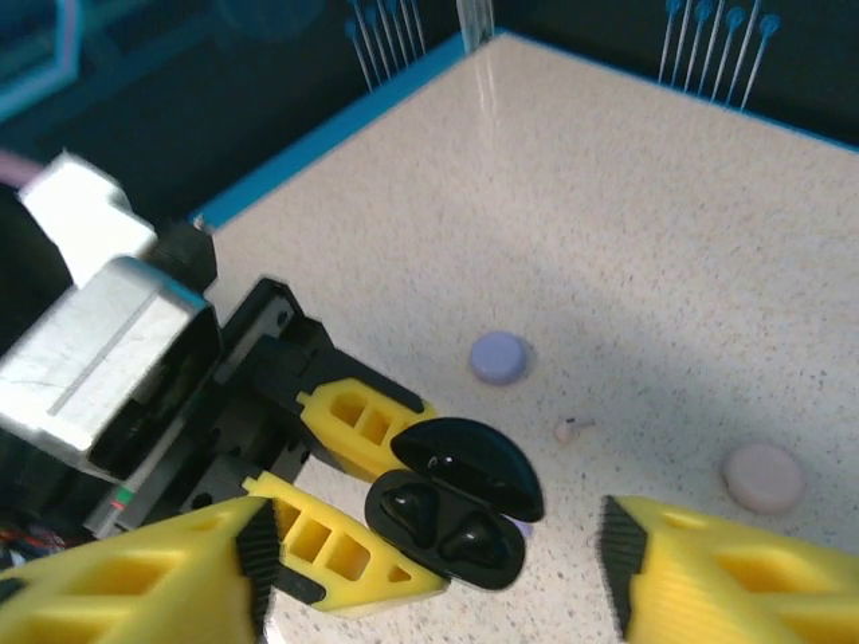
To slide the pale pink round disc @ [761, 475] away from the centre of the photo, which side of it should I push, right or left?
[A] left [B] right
[A] left
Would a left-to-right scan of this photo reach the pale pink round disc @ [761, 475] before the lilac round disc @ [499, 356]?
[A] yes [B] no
[B] no
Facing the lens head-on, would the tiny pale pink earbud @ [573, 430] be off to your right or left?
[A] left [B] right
[A] left
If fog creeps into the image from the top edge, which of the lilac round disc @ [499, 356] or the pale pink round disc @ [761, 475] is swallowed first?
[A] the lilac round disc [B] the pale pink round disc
[A] the lilac round disc
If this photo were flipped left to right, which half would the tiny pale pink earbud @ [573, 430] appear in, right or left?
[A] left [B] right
[A] left
